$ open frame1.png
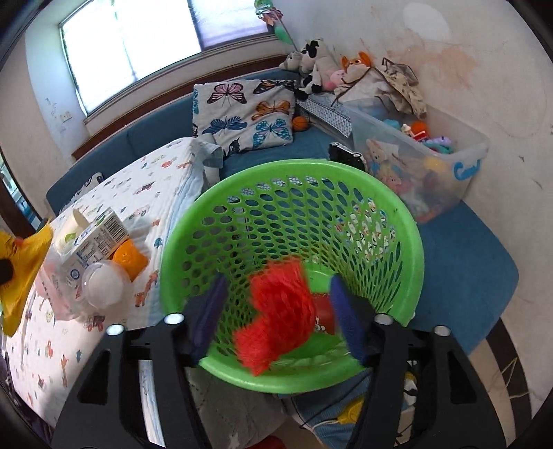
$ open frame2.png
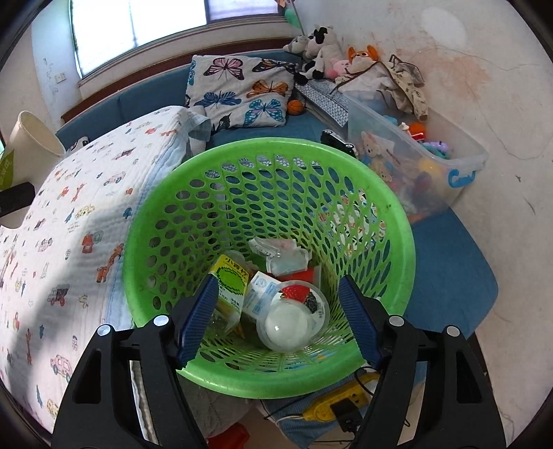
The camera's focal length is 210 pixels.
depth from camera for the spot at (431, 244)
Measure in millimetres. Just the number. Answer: 479
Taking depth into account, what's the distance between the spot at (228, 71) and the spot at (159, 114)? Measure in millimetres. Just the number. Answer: 694
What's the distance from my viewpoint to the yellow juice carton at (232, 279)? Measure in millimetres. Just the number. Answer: 251
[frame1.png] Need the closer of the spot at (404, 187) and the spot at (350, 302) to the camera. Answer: spot at (350, 302)
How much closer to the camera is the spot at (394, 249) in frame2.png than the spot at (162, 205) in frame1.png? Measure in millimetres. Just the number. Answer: 130
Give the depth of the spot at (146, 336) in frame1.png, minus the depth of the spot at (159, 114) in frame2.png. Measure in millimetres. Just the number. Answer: -358
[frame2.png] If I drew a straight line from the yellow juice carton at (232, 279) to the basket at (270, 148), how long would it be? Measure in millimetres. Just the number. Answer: 169
